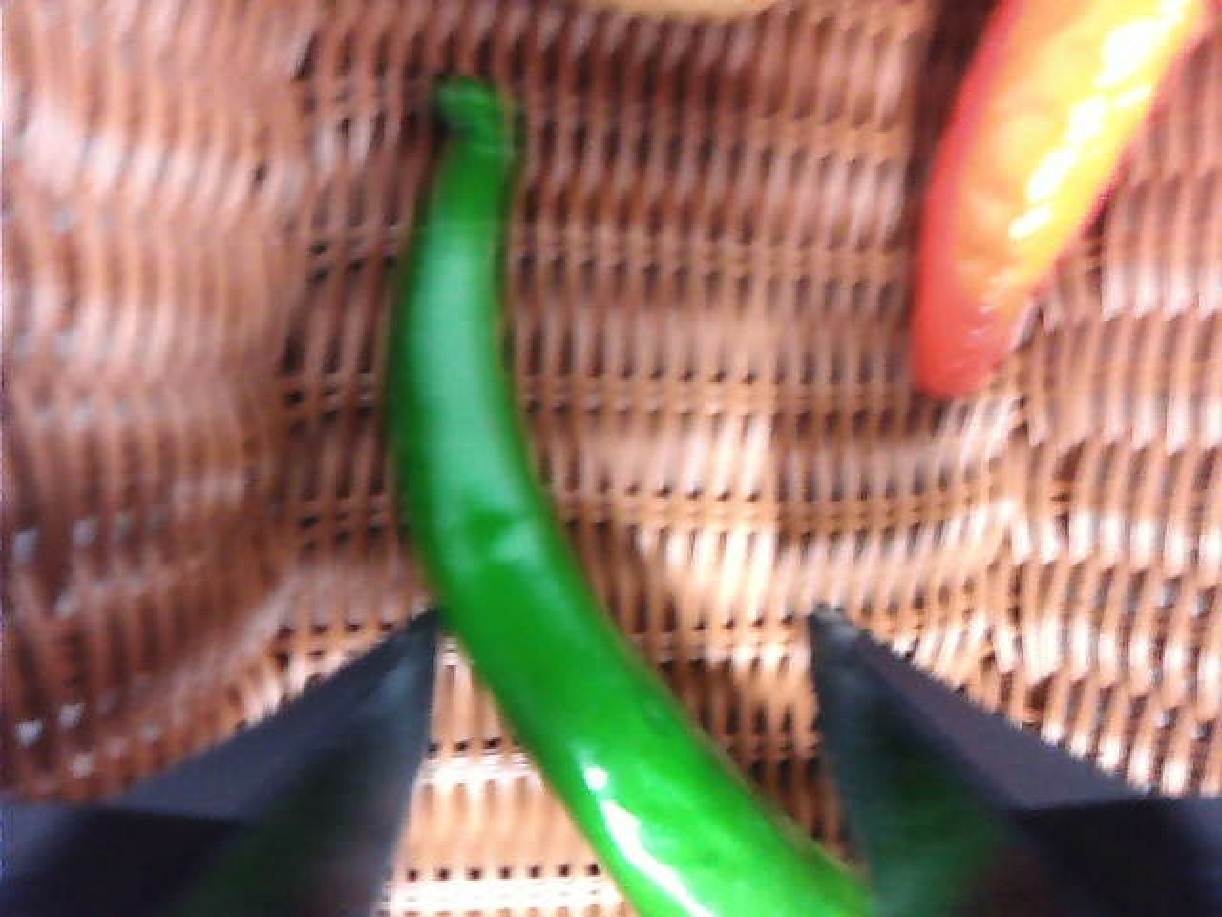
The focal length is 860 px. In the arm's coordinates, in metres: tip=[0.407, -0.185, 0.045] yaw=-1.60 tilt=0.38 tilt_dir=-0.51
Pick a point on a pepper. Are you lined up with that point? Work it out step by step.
Pepper: pixel (501, 575)
Where the gripper would land: (624, 635)
Offset right in the picture ≈ -0.018 m
Offset up in the picture ≈ 0.010 m
Picture right, in the arm's axes = (cos(yaw), sin(yaw)) = (cos(-1.60), sin(-1.60)) = (-0.029, -1.000)
Picture up, in the arm's axes = (-sin(yaw), cos(yaw)) = (1.000, -0.029)
Move = offset right × picture right + offset up × picture up = -0.018 × (-0.029, -1.000) + 0.010 × (1.000, -0.029) = (0.011, 0.018) m
Target = tip + move = (0.407, -0.185) + (0.011, 0.018) = (0.418, -0.167) m
Length of the move = √(0.011² + 0.018²) = 0.021 m
Lined up (within 0.02 m)? 0.021 ≥ 0.02, so no
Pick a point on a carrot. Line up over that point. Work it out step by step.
Carrot: pixel (1032, 172)
Where the gripper would land: (624, 635)
Offset right in the picture ≈ 0.061 m
Offset up in the picture ≈ 0.070 m
Picture right, in the arm's axes = (cos(yaw), sin(yaw)) = (cos(-1.60), sin(-1.60)) = (-0.029, -1.000)
Picture up, in the arm's axes = (-sin(yaw), cos(yaw)) = (1.000, -0.029)
Move = offset right × picture right + offset up × picture up = 0.061 × (-0.029, -1.000) + 0.070 × (1.000, -0.029) = (0.068, -0.063) m
Target = tip + move = (0.407, -0.185) + (0.068, -0.063) = (0.475, -0.248) m
Length of the move = √(0.068² + (-0.063)²) = 0.093 m
Lined up already (within 0.02 m)? 0.093 ≥ 0.02, so no
